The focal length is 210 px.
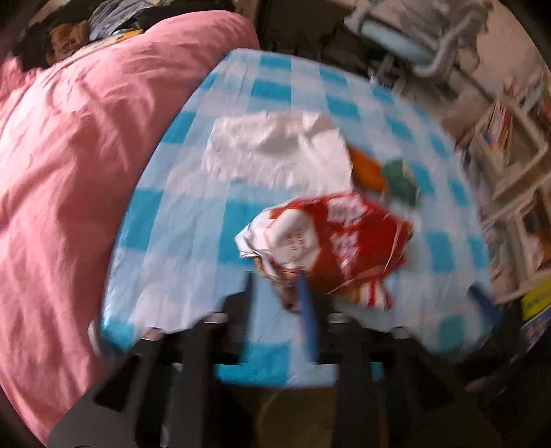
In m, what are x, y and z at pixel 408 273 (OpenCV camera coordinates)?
(0.135, 0.049, 0.177)

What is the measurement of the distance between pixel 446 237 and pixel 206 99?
14.00 inches

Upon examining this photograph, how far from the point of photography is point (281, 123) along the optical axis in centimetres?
19.8

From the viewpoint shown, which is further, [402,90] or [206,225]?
[402,90]

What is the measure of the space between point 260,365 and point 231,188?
0.142 m

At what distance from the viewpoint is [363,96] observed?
1.017 feet

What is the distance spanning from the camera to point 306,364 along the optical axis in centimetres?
12.8

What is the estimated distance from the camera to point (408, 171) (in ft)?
0.676

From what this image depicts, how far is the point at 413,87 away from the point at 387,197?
1.088 m

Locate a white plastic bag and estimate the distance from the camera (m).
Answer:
(276, 148), 0.203 m

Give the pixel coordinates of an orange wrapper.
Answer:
[367, 169]

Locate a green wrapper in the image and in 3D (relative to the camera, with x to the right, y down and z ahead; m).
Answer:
[401,179], at (0.137, -0.048, 0.195)

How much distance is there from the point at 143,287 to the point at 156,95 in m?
0.209

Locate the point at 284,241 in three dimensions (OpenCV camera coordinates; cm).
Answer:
(0.6, 1.0, 12.7)

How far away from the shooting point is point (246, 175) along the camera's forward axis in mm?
186

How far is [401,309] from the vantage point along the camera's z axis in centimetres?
15.9

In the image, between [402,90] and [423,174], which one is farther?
[402,90]

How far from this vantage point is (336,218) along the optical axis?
13.7 cm

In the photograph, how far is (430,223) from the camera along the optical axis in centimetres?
21.4

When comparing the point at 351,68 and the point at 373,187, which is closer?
the point at 373,187
